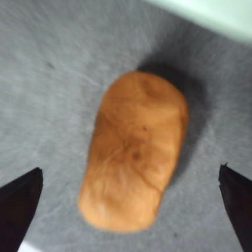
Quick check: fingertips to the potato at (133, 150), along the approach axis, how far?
0.009 m

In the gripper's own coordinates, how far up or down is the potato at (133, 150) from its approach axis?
0.008 m up

